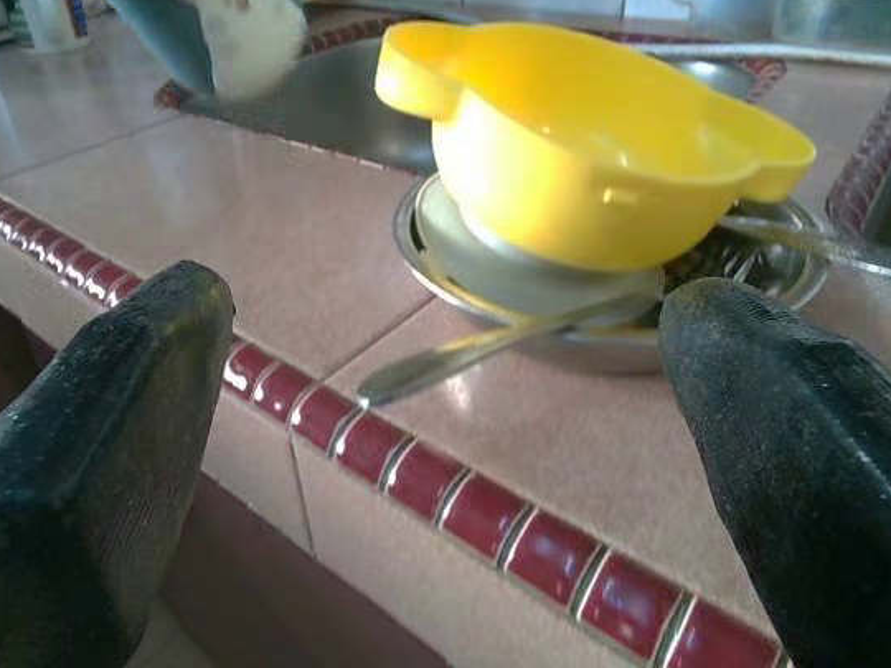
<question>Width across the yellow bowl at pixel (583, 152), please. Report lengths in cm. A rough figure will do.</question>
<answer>11</answer>
